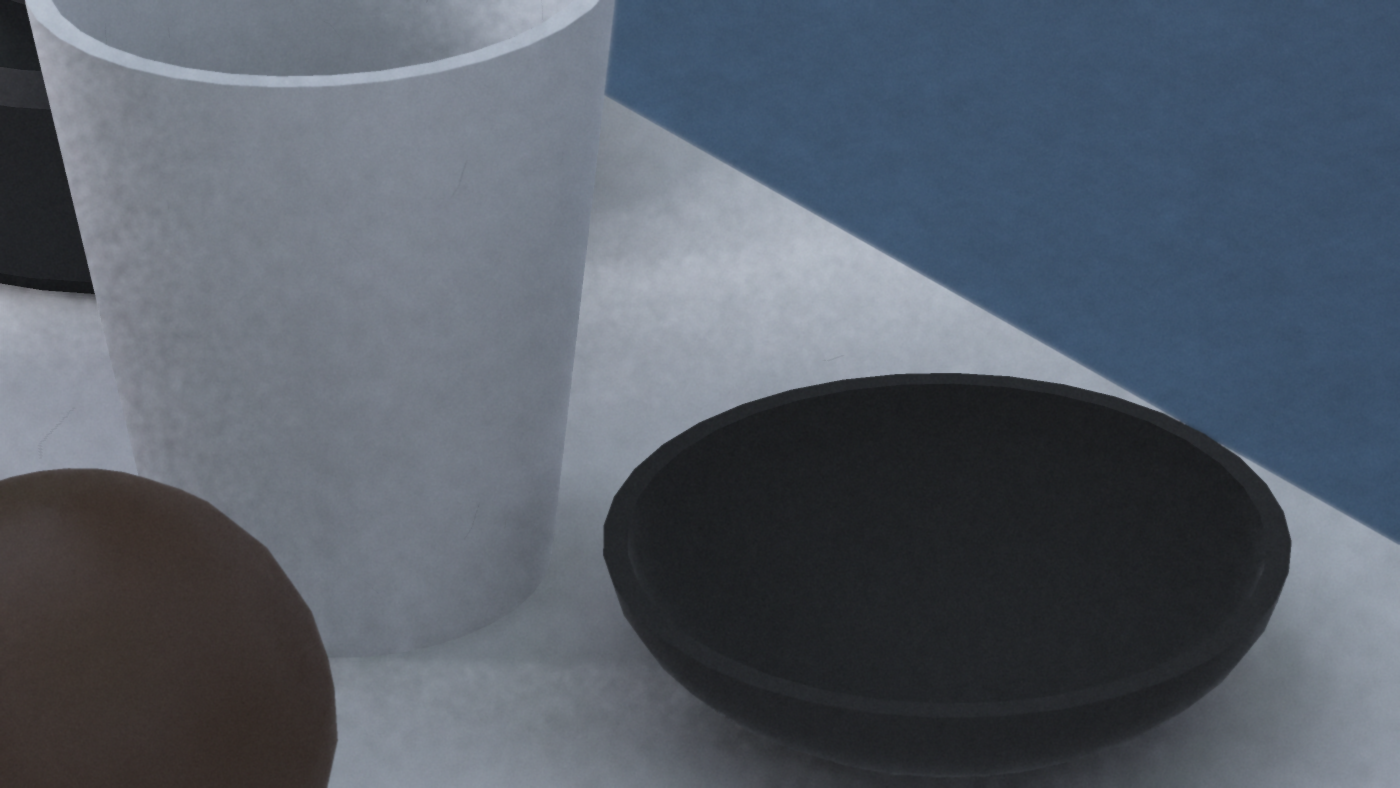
1. Compared with the point at (4,589), is the point at (1372,318) closer to the camera?
(1) Yes
(2) No
(2)
2. Which object has the greater depth, the point at (627,65) or the point at (210,406)?
(1) the point at (210,406)
(2) the point at (627,65)
(2)
3. What's the depth of the point at (383,188) in this frame?
(1) 112.6 cm
(2) 243.6 cm
(3) 52.1 cm
(3)
